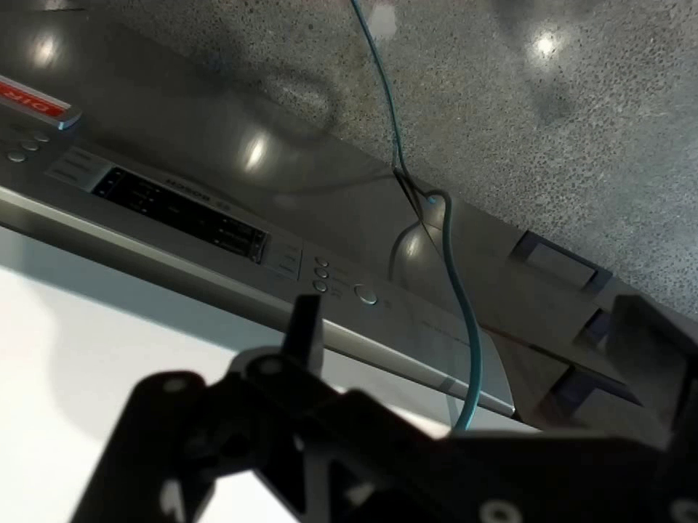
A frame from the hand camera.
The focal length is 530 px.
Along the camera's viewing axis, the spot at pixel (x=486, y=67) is 106.5 centimetres out.
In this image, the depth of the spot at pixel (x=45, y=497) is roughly 36.7 centimetres.
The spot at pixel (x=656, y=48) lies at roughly 107.3 centimetres from the camera.
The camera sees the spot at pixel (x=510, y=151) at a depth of 114.6 centimetres.
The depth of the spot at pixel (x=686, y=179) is 121.1 centimetres.
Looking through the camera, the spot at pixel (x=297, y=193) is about 61.9 centimetres away.
